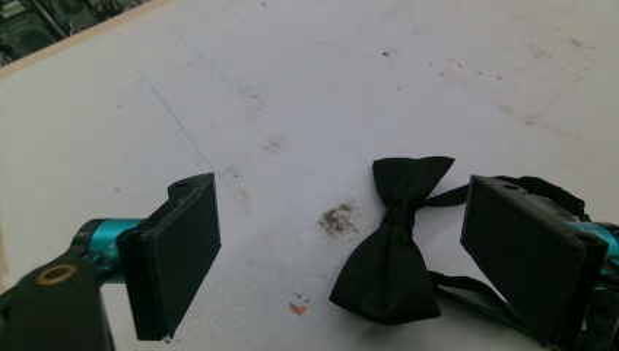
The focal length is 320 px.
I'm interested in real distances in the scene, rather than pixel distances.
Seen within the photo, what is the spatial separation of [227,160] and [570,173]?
0.22m

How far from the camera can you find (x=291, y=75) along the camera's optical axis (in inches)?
10.51

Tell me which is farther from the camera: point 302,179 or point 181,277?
point 302,179

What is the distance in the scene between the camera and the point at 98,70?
0.30 metres

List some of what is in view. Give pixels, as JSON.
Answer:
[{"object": "black fabric bow tie", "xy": [394, 244]}]

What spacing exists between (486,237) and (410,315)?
0.213 feet

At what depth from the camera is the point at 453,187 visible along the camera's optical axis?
7.52 inches

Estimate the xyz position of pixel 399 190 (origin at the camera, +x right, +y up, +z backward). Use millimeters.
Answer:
(51, -9, -179)

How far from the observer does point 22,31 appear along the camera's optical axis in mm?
1054

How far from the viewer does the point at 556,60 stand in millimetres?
241

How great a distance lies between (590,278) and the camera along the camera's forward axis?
0.06m

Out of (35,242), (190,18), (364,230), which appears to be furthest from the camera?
(190,18)

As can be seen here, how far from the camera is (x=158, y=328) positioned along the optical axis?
69 mm

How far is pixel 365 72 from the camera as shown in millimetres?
258

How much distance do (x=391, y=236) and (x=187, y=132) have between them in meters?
0.17

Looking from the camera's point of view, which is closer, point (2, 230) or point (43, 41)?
point (2, 230)

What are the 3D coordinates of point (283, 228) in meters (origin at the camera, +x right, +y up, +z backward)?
(-0.015, -0.032, -0.190)

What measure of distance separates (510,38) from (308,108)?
0.18 meters
